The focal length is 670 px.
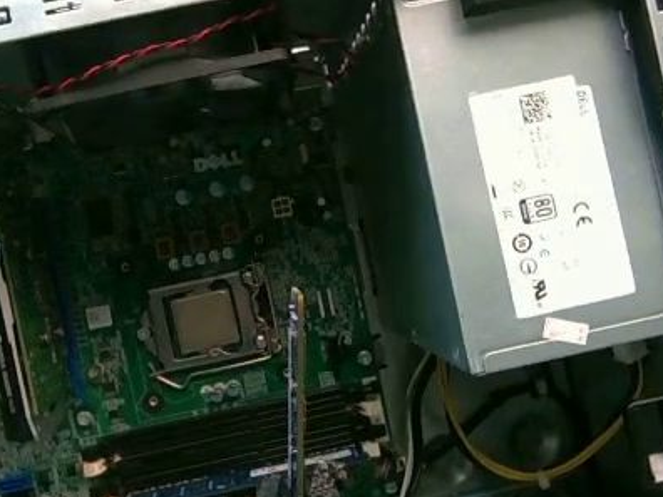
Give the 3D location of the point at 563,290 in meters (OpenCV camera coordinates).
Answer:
(0.079, 0.014, 0.237)

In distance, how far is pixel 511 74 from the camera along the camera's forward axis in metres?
0.235

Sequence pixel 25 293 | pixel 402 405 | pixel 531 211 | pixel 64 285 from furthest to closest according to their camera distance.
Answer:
1. pixel 402 405
2. pixel 64 285
3. pixel 25 293
4. pixel 531 211

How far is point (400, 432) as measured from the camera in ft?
1.236

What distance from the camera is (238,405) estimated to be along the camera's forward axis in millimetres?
362

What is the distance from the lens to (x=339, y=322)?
0.371 metres

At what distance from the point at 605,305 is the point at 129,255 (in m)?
0.235

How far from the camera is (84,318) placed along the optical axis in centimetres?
35.2

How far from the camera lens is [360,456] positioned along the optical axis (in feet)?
1.151

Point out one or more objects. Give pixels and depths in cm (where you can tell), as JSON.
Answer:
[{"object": "ram", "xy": [295, 389]}, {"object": "grey power supply", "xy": [543, 186], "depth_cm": 23.6}]

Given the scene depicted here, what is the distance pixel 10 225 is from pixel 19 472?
0.145 m

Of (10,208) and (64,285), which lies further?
(64,285)

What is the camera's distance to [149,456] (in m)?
0.349

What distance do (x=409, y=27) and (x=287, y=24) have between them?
5.3cm

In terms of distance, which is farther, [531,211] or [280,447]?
[280,447]

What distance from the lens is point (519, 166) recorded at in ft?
0.772

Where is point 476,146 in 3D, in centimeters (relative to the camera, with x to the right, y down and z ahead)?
(4.9, -3.5, 23.3)

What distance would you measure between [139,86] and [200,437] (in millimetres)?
209
